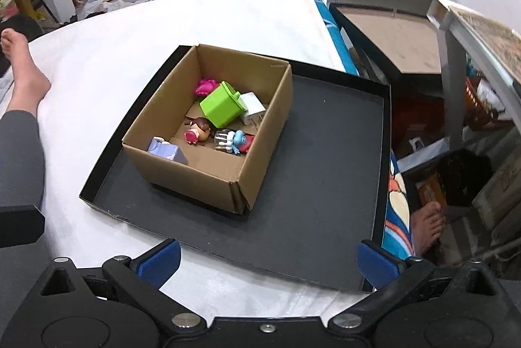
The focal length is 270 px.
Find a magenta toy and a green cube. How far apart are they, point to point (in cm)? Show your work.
Magenta toy: at (205, 86), depth ~ 42.6 cm
Green cube: at (220, 106), depth ~ 37.3 cm
Offset in the image plane ~ 6.1 cm
Depth offset = 42.6 - 37.3 = 5.3 cm
Total distance = sqrt(offset in the image plane**2 + depth offset**2) = sqrt(6.1**2 + 5.3**2) = 8.1 cm
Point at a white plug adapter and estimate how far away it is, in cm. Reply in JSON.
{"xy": [251, 104], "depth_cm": 42.1}
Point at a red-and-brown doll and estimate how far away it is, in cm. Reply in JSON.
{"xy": [197, 131], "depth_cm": 39.4}
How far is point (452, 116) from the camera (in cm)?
51.0
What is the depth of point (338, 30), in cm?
61.4
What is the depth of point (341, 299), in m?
0.325
